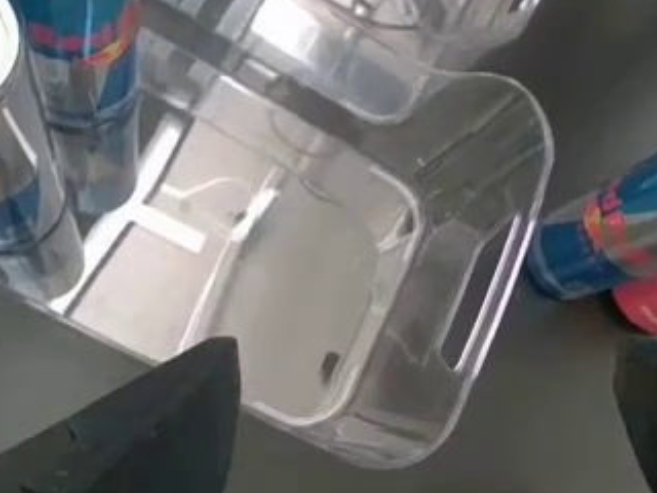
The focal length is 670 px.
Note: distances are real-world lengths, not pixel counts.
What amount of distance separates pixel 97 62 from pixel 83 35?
18 mm

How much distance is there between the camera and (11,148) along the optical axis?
0.687 feet

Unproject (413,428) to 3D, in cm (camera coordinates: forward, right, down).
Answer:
(24.5, 3.2, 6.8)

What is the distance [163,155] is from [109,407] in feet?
0.889

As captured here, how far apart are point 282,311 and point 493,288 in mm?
116

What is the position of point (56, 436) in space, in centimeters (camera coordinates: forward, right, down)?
(7.1, -2.8, 2.0)

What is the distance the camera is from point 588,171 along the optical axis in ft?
1.327

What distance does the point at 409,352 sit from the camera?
302 mm

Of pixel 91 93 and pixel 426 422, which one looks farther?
pixel 91 93

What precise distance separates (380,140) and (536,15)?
0.154 meters

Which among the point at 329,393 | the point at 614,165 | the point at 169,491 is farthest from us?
the point at 614,165

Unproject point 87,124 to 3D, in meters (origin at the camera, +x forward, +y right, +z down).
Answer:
(0.301, -0.106, -0.054)

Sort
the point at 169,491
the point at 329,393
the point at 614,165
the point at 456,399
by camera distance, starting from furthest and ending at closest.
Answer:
the point at 614,165 > the point at 329,393 > the point at 456,399 > the point at 169,491

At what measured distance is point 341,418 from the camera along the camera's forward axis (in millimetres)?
324

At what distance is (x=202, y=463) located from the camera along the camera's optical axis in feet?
0.303

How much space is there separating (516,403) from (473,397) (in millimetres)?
26

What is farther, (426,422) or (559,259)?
(559,259)

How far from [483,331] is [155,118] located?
19.7 cm

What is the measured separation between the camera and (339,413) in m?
0.324

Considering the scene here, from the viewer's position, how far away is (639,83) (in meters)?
0.434

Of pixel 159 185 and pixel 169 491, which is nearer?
pixel 169 491

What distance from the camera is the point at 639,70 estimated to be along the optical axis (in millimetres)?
437

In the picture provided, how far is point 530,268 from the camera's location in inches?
14.61
